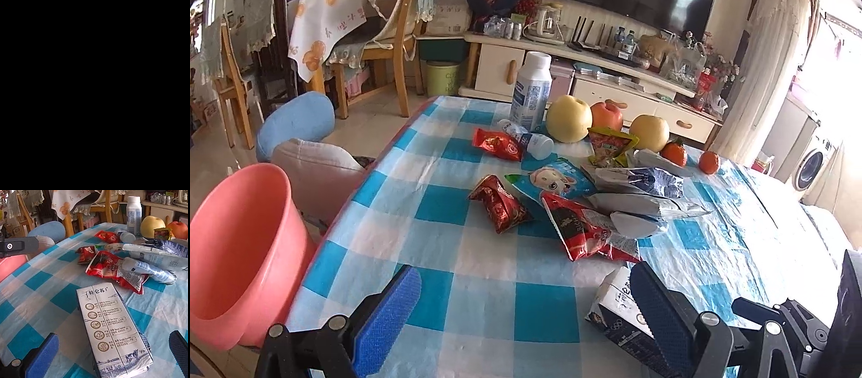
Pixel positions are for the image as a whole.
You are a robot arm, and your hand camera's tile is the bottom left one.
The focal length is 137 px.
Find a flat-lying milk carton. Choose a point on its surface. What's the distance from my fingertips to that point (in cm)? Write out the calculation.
Where the fingertips would meet: at (114, 332), depth ≈ 12.9 cm
Flat-lying milk carton: at (113, 336), depth ≈ 14.2 cm
Ahead = object depth − fingertip depth = 14.2 − 12.9 = 1.3 cm
Right of the fingertips ≈ -0.1 cm
Down from the fingertips ≈ 0.8 cm
Distance = √(ahead² + right² + down²) = √(1.3² + (-0.1)² + 0.8²) = 1.5 cm
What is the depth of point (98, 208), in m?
1.255
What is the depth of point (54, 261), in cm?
33.3
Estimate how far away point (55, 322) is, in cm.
19.6
